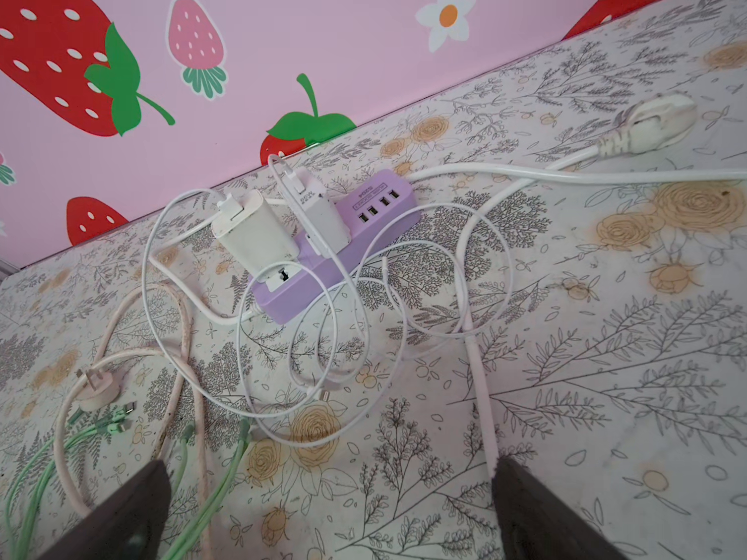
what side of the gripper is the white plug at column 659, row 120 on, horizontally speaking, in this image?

right

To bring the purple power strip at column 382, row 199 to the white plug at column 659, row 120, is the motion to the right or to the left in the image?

right

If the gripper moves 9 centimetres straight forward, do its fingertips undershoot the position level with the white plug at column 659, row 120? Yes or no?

yes

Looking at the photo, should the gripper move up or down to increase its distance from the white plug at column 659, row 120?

down

